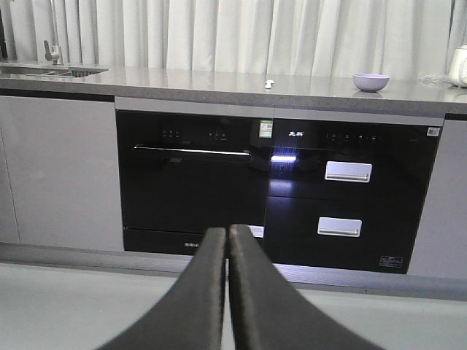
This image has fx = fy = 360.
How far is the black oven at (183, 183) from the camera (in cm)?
139.8
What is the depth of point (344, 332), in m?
0.064
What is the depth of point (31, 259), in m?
1.604
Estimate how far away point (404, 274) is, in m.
1.482
